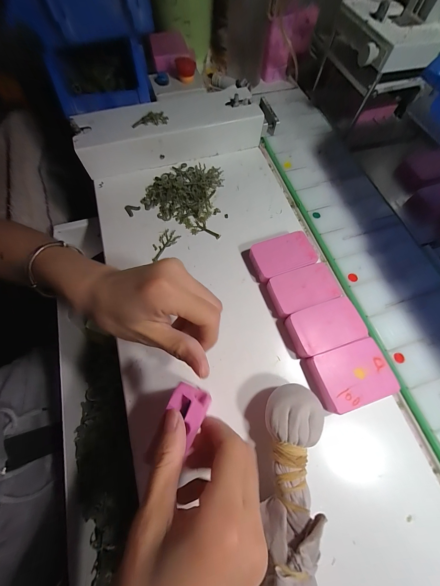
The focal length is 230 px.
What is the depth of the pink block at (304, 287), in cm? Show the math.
Endpoints: (271, 302), (335, 277)
True size ≈ 7.7 cm
Size in pixels = √((335 − 271)² + (302 − 277)²) = 69 px
Depth = focal length × true size / size in pixels = 230 × 7.7 / 69 = 25.7 cm
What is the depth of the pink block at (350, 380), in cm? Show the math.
Endpoints: (313, 390), (387, 362)
True size ≈ 7.8 cm
Size in pixels = √((387 − 313)² + (390 − 362)²) = 79 px
Depth = focal length × true size / size in pixels = 230 × 7.8 / 79 = 22.7 cm
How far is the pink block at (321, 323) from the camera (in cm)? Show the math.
Endpoints: (291, 341), (360, 316)
True size ≈ 7.7 cm
Size in pixels = √((360 − 291)² + (341 − 316)²) = 73 px
Depth = focal length × true size / size in pixels = 230 × 7.7 / 73 = 24.3 cm
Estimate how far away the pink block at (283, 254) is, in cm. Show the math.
Endpoints: (253, 266), (311, 243)
True size ≈ 7.5 cm
Size in pixels = √((311 − 253)² + (266 − 243)²) = 62 px
Depth = focal length × true size / size in pixels = 230 × 7.5 / 62 = 27.8 cm
